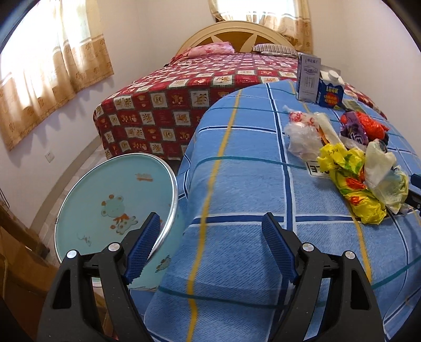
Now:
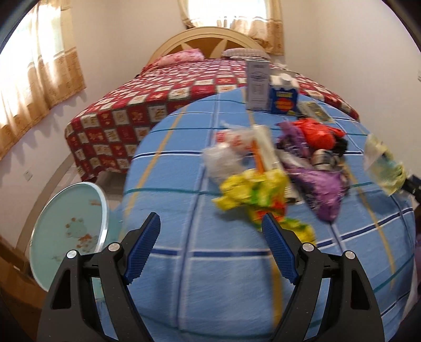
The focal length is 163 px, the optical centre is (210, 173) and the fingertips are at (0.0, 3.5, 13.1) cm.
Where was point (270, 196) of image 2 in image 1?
[358, 167]
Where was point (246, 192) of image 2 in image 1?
[342, 158]
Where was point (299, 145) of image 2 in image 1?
[362, 134]
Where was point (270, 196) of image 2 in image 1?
[357, 167]
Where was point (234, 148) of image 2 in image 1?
[312, 128]
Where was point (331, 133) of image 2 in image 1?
[382, 126]
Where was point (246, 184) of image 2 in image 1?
[341, 152]
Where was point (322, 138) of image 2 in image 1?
[377, 129]
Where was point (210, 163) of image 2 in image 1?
[297, 137]
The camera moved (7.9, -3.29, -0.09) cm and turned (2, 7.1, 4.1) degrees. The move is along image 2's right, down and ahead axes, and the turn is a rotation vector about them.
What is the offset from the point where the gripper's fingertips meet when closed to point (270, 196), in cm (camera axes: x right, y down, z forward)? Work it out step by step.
Match in image 1: (358, 167)
Lens distortion: too large to triangulate
Depth by eye ≈ 14.4 cm
Right of the camera ≈ 5.6 cm
Down from the camera ≈ 2.2 cm
From the fingertips = (right, down, depth) - fingertips = (5.6, 2.2, 14.4) - (0.0, 3.5, 13.1) = (5.6, -1.3, 1.3) cm
Between the fingers? no
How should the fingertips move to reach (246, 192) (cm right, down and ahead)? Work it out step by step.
Match in image 1: (342, 158)
Lens distortion: too large to triangulate
Depth by eye ≈ 15.1 cm
Right of the camera = (x - centre x) · depth / focal length = (246 - 210) · 15.1 / 163 = 3.3 cm
Down from the camera = (y - centre y) · depth / focal length = (192 - 173) · 15.1 / 163 = 1.8 cm
From the fingertips = (right, down, depth) - fingertips = (3.3, 1.8, 15.1) - (0.0, 3.5, 13.1) = (3.3, -1.7, 2.0) cm
Between the fingers? no
